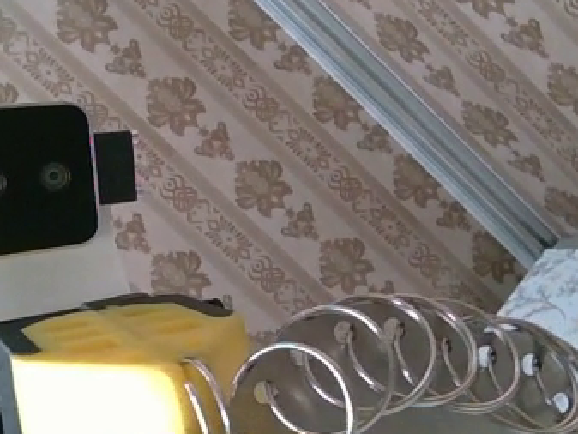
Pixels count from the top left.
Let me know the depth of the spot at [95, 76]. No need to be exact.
Close to 72 centimetres.
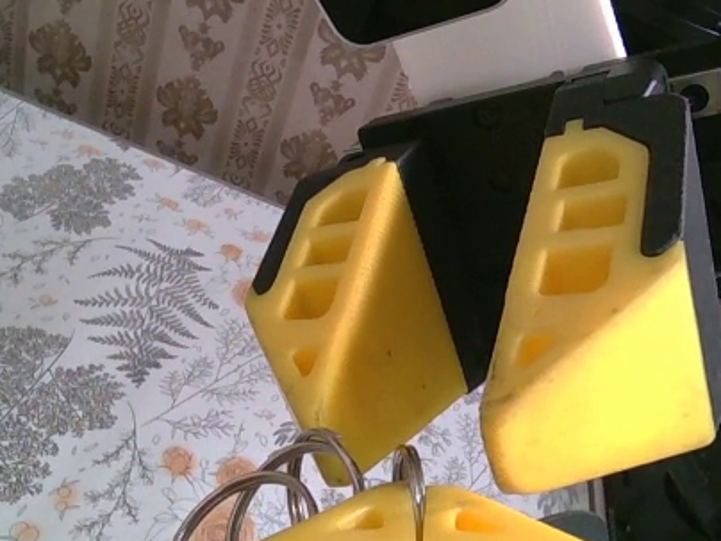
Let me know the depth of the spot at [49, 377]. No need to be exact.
Close to 47 centimetres.
